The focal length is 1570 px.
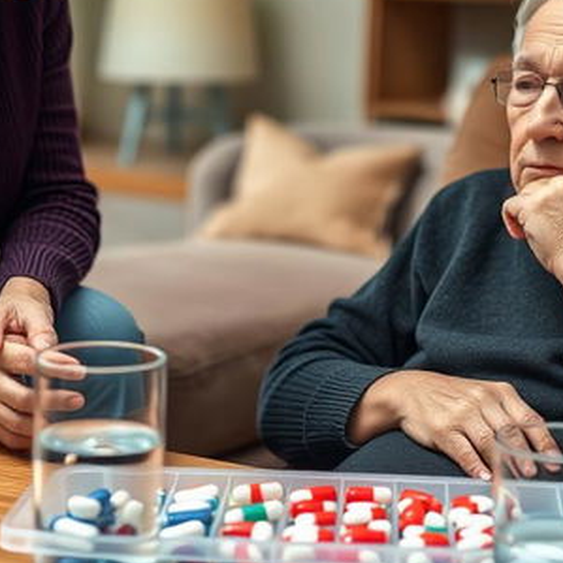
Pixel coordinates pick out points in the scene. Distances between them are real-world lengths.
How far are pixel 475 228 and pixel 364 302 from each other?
16 cm

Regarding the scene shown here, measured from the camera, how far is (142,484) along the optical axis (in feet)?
3.73

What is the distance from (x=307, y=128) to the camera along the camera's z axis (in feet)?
12.9

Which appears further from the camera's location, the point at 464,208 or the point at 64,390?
the point at 464,208

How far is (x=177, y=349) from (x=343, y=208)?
3.32 feet

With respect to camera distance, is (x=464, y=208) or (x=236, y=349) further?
(x=236, y=349)

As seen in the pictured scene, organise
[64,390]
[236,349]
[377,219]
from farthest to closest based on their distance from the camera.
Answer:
[377,219]
[236,349]
[64,390]

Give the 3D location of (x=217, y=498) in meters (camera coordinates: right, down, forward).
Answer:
(-0.05, 0.17, 1.28)

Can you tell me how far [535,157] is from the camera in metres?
1.70

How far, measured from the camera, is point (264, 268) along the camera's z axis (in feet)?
10.9

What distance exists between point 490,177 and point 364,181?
1784 millimetres

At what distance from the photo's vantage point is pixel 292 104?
496 cm

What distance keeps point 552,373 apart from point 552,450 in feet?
1.60

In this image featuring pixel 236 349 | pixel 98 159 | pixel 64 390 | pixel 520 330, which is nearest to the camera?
pixel 64 390

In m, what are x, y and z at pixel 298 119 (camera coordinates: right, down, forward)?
(0.05, -0.52, 4.97)

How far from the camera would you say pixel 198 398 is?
268 cm

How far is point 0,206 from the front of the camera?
77.4 inches

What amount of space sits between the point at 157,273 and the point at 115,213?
1.30 meters

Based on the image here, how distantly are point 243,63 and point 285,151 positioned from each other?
103 centimetres

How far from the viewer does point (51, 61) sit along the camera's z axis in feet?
6.57

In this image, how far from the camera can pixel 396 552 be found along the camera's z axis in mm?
1149

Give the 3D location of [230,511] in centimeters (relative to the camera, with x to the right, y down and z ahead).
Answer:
(-4, 18, 124)
